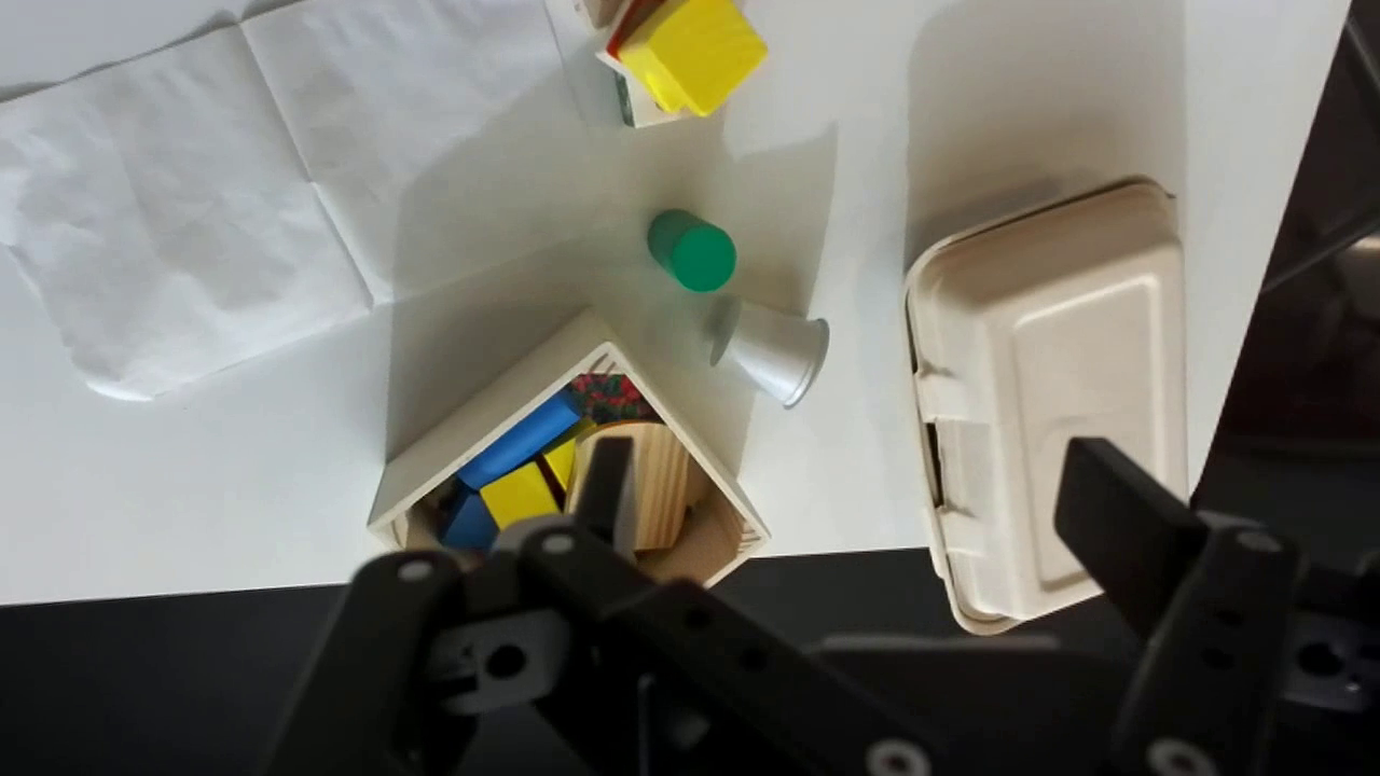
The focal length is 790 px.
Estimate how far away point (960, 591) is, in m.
0.461
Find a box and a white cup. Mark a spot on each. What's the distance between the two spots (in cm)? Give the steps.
Box: pixel (1047, 292), depth ~ 36.1 cm
White cup: pixel (769, 343), depth ~ 37.7 cm
Difference across the image ~ 12.7 cm
Depth difference = 37.7 - 36.1 = 1.6 cm
Straight-line distance = sqrt(difference across the image**2 + depth difference**2) = sqrt(12.7**2 + 1.6**2) = 12.8 cm
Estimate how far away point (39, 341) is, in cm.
33.6
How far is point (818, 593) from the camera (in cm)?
50.0
